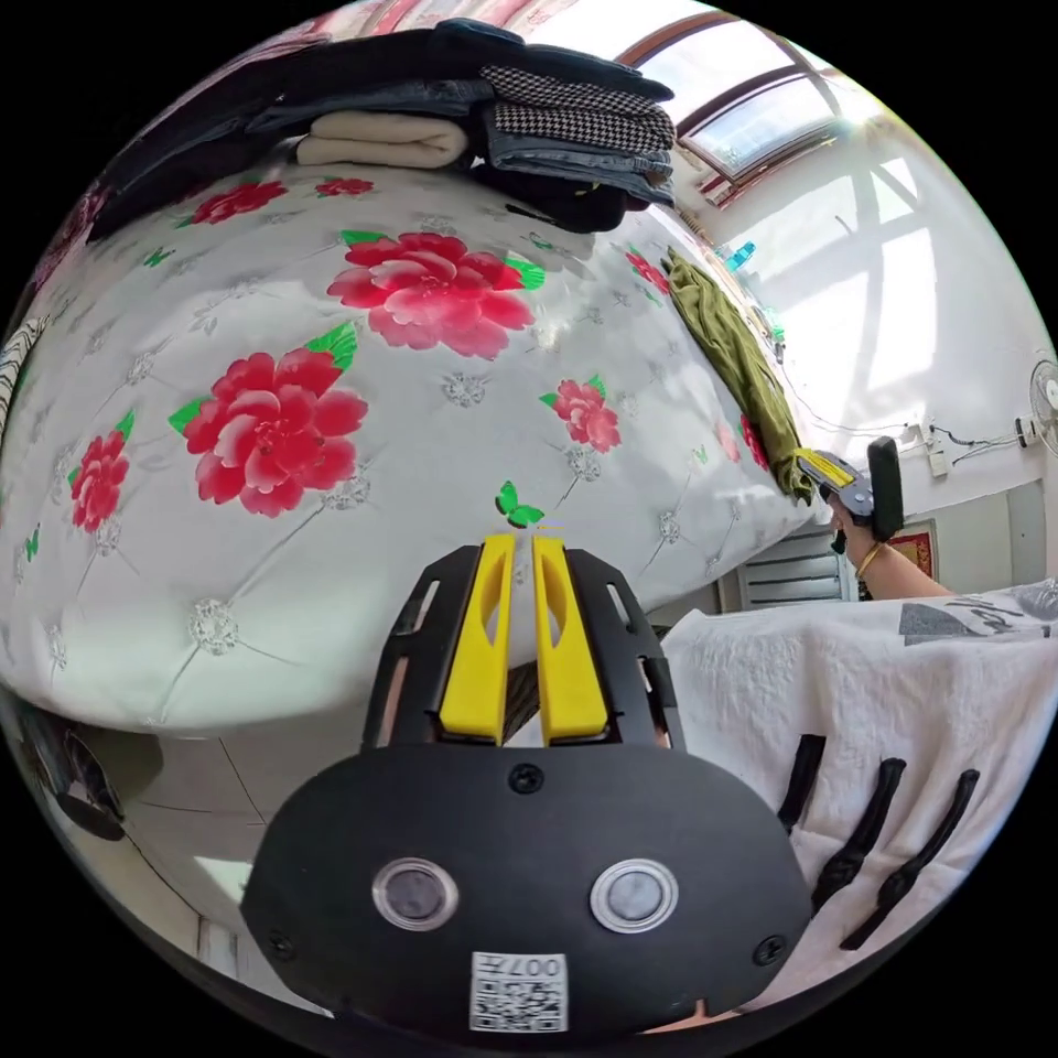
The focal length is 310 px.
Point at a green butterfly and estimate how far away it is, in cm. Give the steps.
Pixel: (519, 516)
Edge pixels: (499, 492), (533, 524)
Apparent size = sqrt((533 - 499)^2 + (524 - 492)^2) = 47 px
Actual size: about 2.9 cm
Depth = focal length * actual size / apparent size = 310 * 2.9 / 47 = 19.1 cm
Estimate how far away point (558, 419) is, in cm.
23.2
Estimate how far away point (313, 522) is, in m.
0.14
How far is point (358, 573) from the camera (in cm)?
14.1
